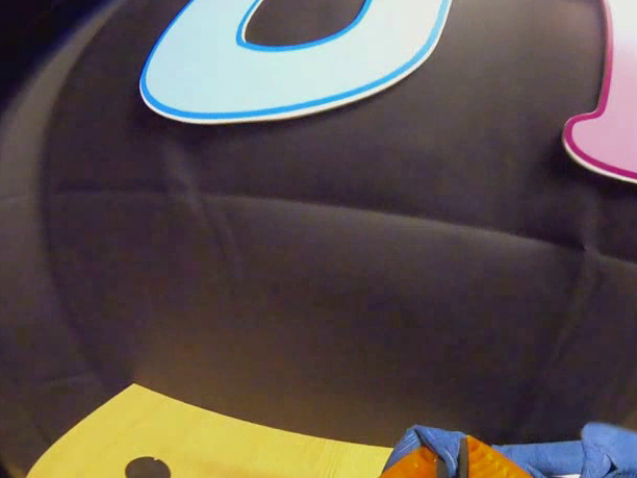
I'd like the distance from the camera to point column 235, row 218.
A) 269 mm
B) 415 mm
A) 269 mm
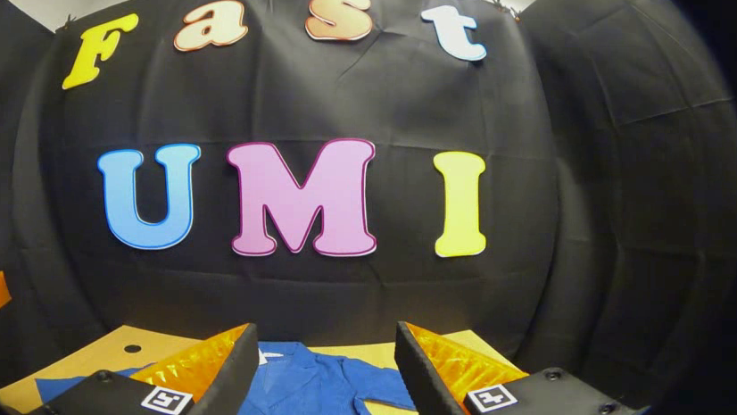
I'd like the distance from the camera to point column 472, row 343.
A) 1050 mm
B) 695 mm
B) 695 mm
